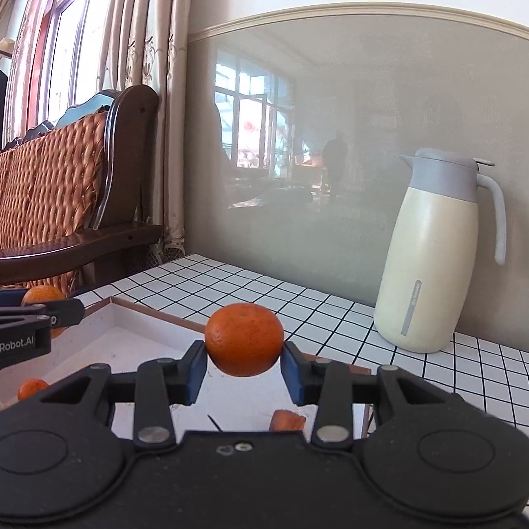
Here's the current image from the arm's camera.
Query: Suppose the grey lid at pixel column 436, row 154 and the orange at pixel column 243, row 334 trade spots. Would the grey lid then be the one farther left in the image? Answer in JSON.
Result: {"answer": "yes"}
Query: Tallying items from right to left across the image, does the grey lid get tallied before the orange at pixel column 243, row 334? Answer in JSON.
Result: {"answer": "yes"}
